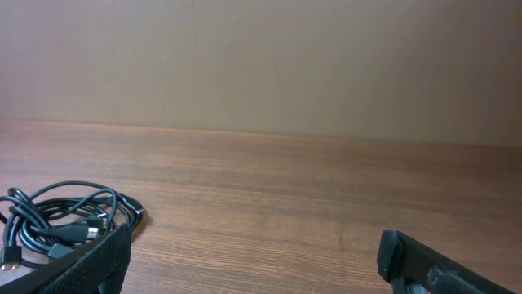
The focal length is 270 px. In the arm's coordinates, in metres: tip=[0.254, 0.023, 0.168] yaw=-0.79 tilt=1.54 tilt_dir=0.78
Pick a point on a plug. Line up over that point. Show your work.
Plug: at (13, 261)
Spot straight below the gripper: below the picture
Gap right in the picture ≈ -0.242 m
Gap up in the picture ≈ 0.112 m
Picture right, in the arm's axes = (cos(yaw), sin(yaw)) = (cos(-0.79), sin(-0.79)) = (0.704, -0.710)
Picture up, in the arm's axes = (-sin(yaw), cos(yaw)) = (0.710, 0.704)
Move = gap right * picture right + gap up * picture up = -0.242 * (0.704, -0.710) + 0.112 * (0.710, 0.704) = (-0.091, 0.251) m
Goal = tip + move = (0.254, 0.023) + (-0.091, 0.251) = (0.163, 0.274) m
Length of the move = sqrt((-0.091)^2 + 0.251^2) = 0.267 m
Lined up already (within 0.02 m)? 0.267 >= 0.02, so no
